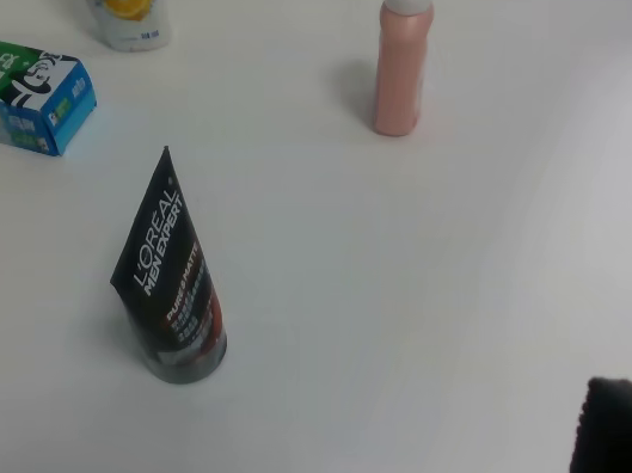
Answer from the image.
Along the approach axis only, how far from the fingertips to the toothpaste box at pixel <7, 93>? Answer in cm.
approx. 39.3 cm
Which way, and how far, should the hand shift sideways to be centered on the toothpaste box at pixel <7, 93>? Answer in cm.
left by 17.3 cm
